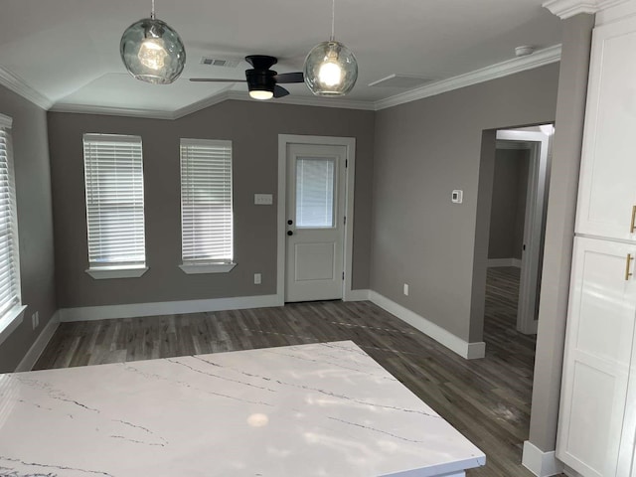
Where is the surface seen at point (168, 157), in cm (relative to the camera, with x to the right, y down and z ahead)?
(-161, -87, 497)

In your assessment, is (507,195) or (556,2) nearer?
(556,2)

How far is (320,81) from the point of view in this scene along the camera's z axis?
160cm

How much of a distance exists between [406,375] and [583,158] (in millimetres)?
2179

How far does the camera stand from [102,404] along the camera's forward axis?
1399 millimetres

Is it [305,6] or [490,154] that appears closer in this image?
[305,6]

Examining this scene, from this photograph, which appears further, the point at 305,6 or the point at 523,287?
the point at 523,287

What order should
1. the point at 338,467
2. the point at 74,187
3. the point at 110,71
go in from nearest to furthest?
the point at 338,467, the point at 110,71, the point at 74,187

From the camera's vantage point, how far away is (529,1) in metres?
2.35

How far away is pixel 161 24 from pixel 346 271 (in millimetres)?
4632

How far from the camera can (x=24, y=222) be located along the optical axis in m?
3.62

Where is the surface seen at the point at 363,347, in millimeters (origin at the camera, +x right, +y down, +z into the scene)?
(425, 1022, 4332)

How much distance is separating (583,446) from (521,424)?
74cm

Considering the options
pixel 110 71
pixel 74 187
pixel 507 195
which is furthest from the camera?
pixel 507 195

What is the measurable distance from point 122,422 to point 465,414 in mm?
2518

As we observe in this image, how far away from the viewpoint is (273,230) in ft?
17.9

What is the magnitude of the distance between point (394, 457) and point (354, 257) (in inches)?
184

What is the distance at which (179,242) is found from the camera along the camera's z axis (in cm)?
514

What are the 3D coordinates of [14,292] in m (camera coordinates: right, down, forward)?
(-2.27, 0.41, 3.45)

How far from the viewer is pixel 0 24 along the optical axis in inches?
93.3

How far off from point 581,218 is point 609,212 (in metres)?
0.15

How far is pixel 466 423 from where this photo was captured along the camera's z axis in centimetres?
304

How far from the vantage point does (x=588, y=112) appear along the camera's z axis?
225 cm
